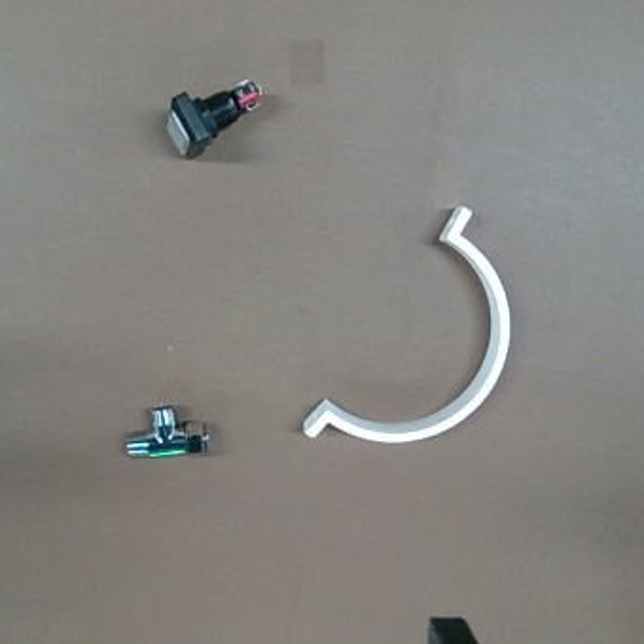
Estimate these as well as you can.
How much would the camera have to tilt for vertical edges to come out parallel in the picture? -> roughly 82°
